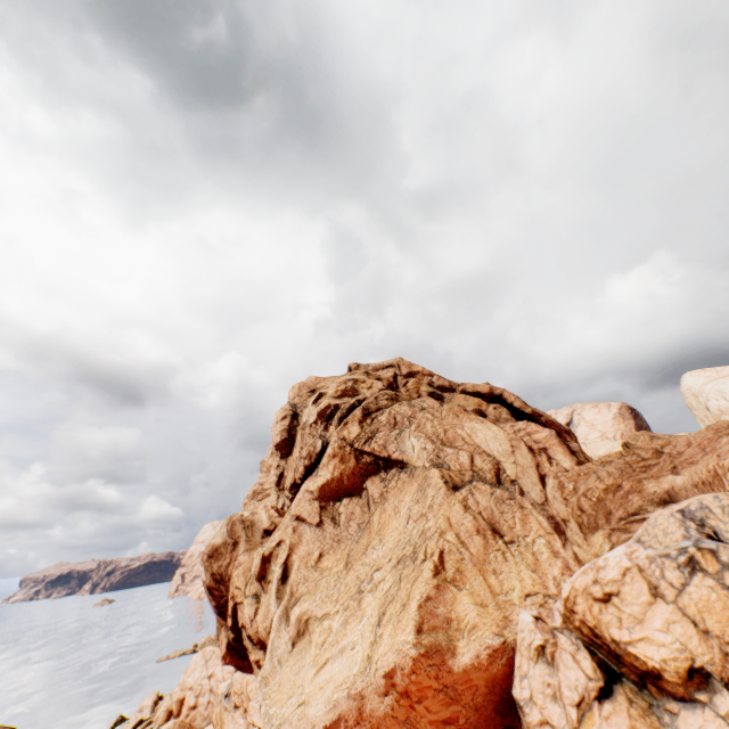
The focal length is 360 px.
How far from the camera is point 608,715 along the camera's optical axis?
40.5 ft

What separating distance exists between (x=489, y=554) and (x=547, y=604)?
10.3ft

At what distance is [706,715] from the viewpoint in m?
10.9

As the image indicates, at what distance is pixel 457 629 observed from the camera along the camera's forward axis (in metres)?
16.4

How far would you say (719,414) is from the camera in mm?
27703

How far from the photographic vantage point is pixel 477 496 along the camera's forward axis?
2188 centimetres

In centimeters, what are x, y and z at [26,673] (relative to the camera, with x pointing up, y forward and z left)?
(-6734, 7938, 7355)

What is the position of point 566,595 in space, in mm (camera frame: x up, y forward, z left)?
(-9482, 14984, -8312)

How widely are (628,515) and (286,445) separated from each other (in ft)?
74.0

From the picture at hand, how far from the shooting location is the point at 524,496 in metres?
23.3

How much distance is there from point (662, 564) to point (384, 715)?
12.6 meters

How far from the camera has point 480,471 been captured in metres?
24.1

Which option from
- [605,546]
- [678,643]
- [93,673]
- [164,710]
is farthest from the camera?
[93,673]

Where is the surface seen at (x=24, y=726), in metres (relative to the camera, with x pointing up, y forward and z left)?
(-55.50, 55.94, 52.18)

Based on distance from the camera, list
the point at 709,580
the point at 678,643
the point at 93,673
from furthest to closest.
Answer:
1. the point at 93,673
2. the point at 709,580
3. the point at 678,643

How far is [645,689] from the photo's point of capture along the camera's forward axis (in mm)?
12859

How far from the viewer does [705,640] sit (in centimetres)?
1192

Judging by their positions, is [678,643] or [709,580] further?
[709,580]

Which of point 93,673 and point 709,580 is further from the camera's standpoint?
point 93,673

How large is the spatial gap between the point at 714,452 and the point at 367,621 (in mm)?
19025

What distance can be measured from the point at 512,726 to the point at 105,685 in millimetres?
87883

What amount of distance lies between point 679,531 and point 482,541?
8.49 metres

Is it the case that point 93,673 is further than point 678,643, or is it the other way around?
point 93,673
